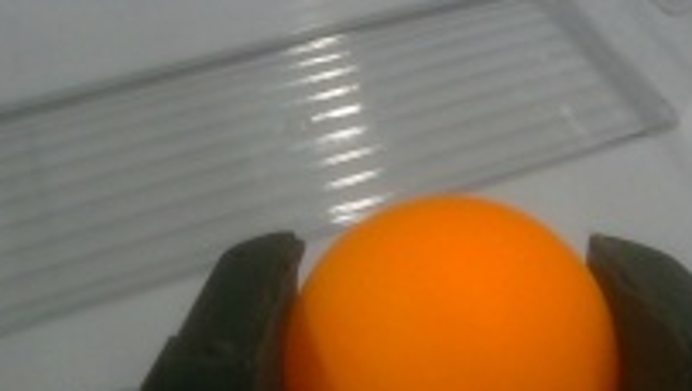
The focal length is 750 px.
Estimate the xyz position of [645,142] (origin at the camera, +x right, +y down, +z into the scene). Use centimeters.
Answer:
(10.2, -1.8, 25.2)

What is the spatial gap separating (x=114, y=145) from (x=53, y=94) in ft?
0.343

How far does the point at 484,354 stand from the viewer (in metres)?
0.067

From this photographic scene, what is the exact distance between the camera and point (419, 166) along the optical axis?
230 millimetres

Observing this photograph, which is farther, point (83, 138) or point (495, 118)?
point (495, 118)

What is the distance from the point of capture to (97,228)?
0.709 feet

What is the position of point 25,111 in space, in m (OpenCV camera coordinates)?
(-0.066, -0.017, 0.158)

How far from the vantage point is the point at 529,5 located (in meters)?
0.188

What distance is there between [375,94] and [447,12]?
29mm

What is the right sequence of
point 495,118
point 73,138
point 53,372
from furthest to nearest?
point 495,118, point 53,372, point 73,138

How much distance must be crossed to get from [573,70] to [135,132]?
12.4 cm

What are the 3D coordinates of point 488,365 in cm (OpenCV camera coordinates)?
(1.3, 1.6, 6.7)

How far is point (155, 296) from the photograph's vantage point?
214mm

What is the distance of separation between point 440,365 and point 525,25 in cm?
14.4

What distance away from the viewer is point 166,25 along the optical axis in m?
0.268

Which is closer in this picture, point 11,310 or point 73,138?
point 73,138

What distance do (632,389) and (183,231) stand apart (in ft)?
0.537

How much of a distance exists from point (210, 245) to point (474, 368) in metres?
0.166

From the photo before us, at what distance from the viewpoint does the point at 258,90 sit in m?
0.183

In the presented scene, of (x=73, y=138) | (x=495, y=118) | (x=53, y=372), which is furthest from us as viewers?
(x=495, y=118)

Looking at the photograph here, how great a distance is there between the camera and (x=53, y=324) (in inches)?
8.24

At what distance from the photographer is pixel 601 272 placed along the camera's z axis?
0.085m
